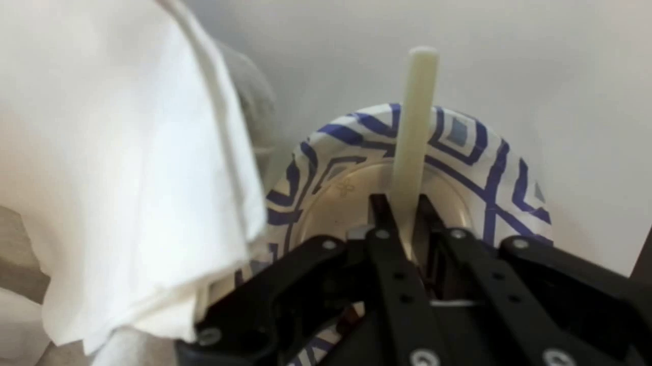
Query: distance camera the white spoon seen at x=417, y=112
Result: Roughly 149 millimeters
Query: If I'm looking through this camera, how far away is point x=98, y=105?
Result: Roughly 89 millimeters
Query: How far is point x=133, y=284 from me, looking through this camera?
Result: Roughly 87 millimeters
